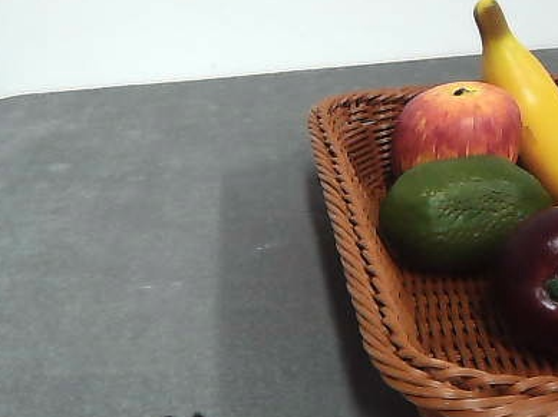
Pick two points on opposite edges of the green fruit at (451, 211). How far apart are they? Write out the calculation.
True span ≈ 7.1 cm
Endpoints: (398, 260), (508, 160)
Apparent span = √((508 − 398)² + (260 − 160)²) = 149 px
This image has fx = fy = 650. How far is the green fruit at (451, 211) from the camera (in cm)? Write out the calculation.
Depth = focal length × true span ÷ apparent span = 650 × 7.1 ÷ 149 = 31.0 cm
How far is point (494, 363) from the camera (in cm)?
27.9
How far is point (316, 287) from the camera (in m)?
0.358
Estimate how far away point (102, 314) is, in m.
0.357
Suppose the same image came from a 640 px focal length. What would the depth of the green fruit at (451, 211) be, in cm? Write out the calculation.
Depth = focal length × true span ÷ apparent span = 640 × 7.1 ÷ 149 = 30.5 cm
